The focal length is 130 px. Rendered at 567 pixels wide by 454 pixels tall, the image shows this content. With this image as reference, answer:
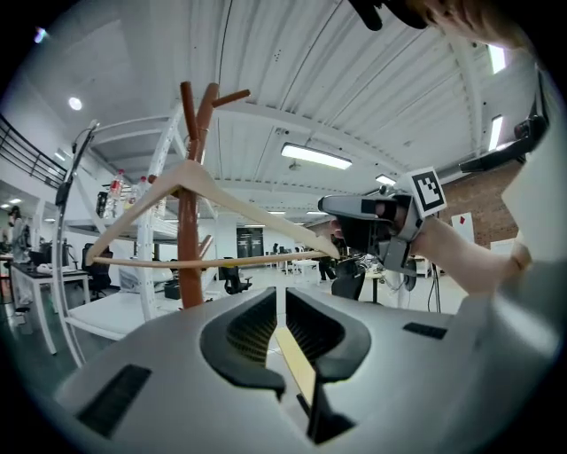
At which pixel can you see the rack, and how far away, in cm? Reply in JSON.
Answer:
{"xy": [188, 222], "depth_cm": 16.8}

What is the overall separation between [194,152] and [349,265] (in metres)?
1.286

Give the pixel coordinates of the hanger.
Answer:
(213, 191)

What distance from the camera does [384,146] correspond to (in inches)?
79.54

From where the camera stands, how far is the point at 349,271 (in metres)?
1.104

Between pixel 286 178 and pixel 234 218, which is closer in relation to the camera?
pixel 286 178

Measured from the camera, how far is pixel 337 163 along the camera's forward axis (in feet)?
6.609

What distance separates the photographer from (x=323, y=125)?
5.228ft

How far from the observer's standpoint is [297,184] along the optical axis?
3609mm

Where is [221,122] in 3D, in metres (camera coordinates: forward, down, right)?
(1.399, -1.332, -0.807)

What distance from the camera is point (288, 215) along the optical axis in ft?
16.078

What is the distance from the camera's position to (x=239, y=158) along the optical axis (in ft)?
7.318

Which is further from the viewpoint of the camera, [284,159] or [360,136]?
[284,159]

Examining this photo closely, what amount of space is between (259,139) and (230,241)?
4.014 meters

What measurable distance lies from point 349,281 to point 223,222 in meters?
4.778

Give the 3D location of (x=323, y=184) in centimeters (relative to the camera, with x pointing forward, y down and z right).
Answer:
(371.3, -117.7, 117.0)

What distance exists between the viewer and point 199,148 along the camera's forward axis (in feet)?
0.637

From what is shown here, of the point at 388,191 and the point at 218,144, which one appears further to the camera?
the point at 218,144

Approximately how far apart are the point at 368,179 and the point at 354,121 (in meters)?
2.345
